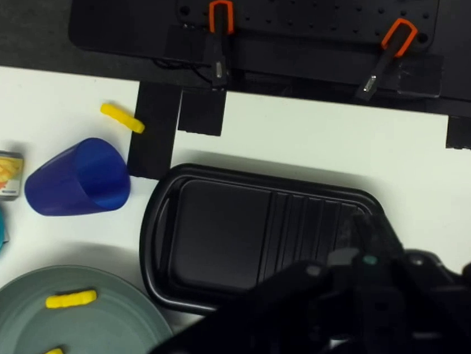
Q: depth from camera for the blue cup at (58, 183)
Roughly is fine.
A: Around 40 cm
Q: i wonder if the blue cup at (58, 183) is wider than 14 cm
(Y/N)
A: N
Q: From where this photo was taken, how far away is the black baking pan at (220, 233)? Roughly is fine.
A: Around 44 cm
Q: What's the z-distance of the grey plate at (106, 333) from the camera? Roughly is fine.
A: Around 45 cm
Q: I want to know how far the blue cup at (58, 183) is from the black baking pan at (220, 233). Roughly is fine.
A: Around 17 cm
